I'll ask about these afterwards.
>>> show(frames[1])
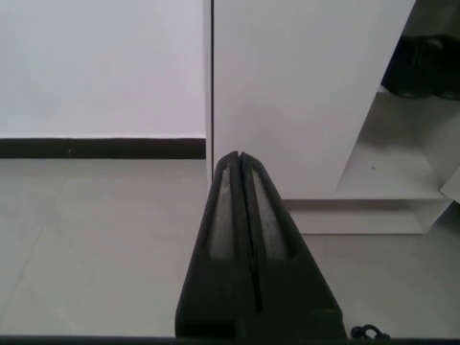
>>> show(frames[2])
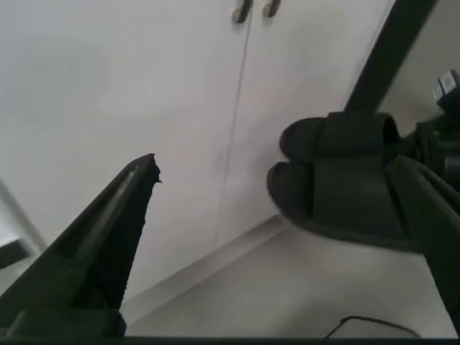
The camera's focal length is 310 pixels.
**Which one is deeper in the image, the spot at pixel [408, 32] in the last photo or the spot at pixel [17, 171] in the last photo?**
the spot at pixel [408, 32] in the last photo

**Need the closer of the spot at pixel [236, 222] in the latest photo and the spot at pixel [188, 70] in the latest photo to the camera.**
the spot at pixel [188, 70] in the latest photo

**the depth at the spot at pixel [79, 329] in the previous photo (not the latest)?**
52.0 cm

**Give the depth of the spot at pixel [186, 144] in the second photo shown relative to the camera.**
30.2 cm

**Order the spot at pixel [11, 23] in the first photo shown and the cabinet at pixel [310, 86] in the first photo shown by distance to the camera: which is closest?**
the cabinet at pixel [310, 86] in the first photo shown

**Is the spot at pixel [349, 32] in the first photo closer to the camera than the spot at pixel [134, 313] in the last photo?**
yes

